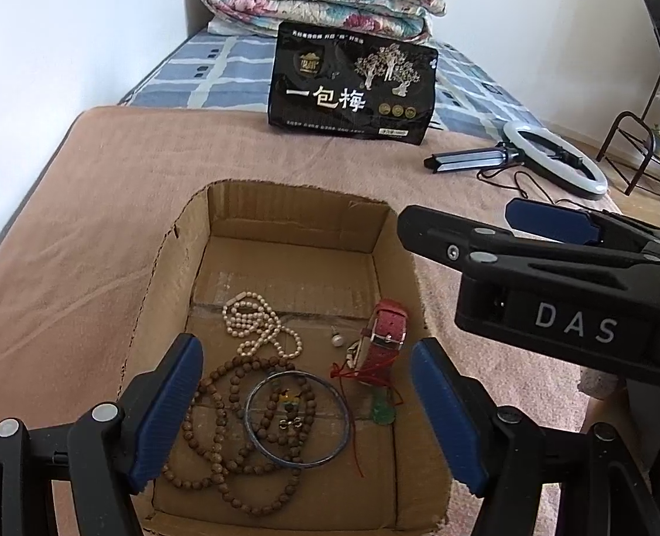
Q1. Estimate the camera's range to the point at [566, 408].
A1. 26.0 centimeters

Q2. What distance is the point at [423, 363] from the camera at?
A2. 10.5 centimeters

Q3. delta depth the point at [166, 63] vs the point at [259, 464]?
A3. 49.5 centimeters

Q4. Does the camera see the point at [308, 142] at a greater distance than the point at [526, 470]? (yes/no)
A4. Yes

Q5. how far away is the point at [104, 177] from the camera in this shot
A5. 35.5 centimeters

